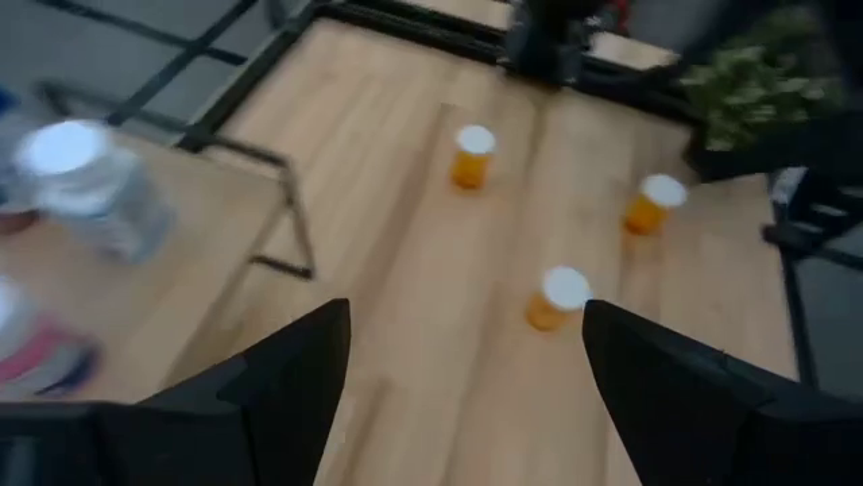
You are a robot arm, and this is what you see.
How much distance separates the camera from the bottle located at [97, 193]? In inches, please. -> 9.4 inches
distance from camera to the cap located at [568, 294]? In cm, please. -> 40.8 centimetres
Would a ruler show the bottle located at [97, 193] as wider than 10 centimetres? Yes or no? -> No
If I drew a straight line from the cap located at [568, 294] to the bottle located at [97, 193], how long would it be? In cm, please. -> 36.2 centimetres
